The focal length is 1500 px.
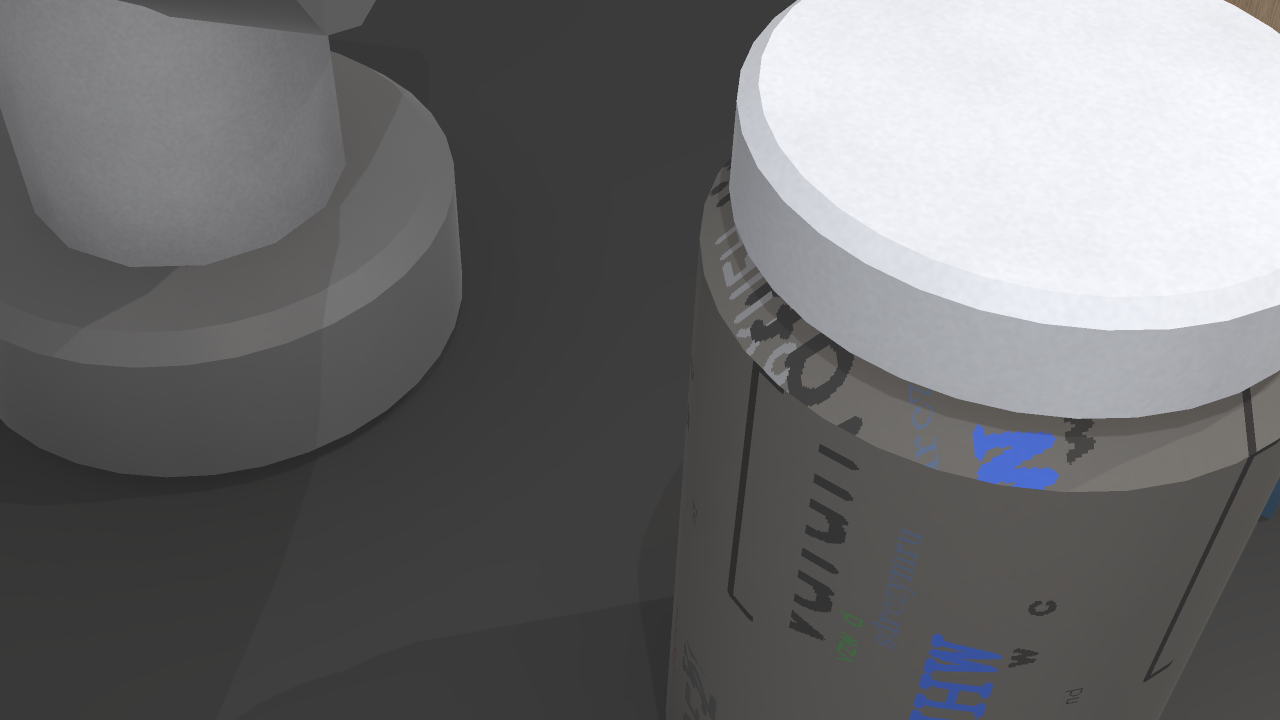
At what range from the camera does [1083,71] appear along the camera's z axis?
0.152 meters

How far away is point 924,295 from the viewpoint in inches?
5.14

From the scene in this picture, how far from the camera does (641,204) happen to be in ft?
1.065

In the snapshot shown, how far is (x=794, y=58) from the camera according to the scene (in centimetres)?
15.2

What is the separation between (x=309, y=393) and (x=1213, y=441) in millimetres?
161

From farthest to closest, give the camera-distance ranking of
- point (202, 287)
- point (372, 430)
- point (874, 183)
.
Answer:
point (372, 430)
point (202, 287)
point (874, 183)

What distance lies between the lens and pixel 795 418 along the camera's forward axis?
0.484 feet

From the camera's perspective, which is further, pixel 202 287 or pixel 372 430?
pixel 372 430

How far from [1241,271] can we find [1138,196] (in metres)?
0.012

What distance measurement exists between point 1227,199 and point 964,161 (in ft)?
0.078

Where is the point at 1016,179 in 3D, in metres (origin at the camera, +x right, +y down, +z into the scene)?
(0.035, -0.017, 0.139)

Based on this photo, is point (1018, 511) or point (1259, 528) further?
point (1259, 528)

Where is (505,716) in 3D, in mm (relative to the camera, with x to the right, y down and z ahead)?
(-21, 55, 234)

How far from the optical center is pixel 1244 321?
130mm

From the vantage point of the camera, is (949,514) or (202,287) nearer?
(949,514)

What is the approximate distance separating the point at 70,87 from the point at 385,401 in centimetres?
7.7

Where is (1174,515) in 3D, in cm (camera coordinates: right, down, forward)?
(5.1, 1.5, 14.3)

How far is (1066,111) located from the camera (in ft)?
0.481

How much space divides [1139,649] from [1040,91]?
0.061 meters

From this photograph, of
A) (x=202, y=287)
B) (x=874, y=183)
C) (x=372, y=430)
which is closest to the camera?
(x=874, y=183)

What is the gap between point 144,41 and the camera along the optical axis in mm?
223

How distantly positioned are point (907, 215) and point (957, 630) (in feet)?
0.152

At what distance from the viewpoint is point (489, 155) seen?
33.5 centimetres
